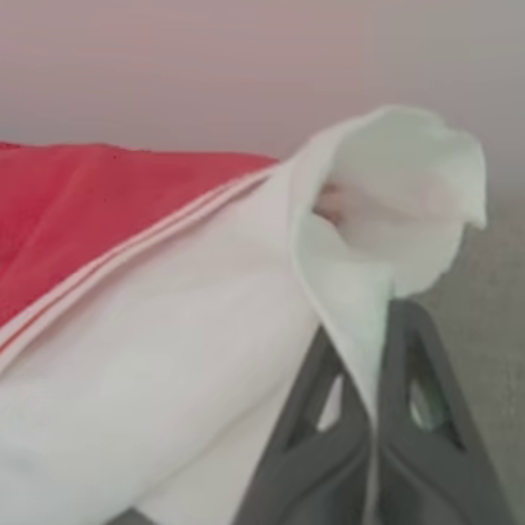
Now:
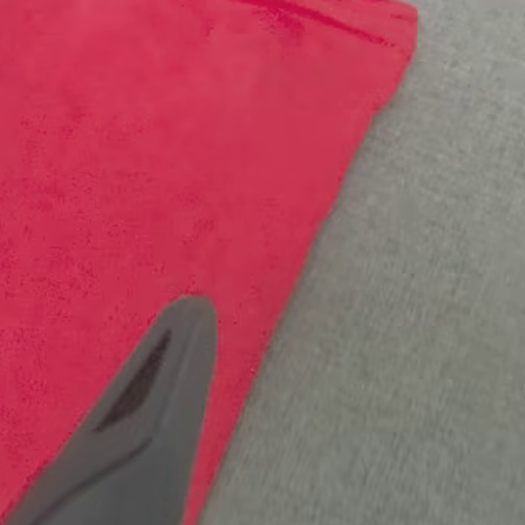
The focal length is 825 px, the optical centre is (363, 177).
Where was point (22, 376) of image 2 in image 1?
out of view
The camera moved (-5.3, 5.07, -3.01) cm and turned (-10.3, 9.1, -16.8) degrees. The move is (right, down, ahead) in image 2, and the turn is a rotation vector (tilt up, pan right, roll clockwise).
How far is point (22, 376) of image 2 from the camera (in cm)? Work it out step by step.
Match in image 1: out of view, so can't triangulate
Estimated depth ≈ 19.2 cm
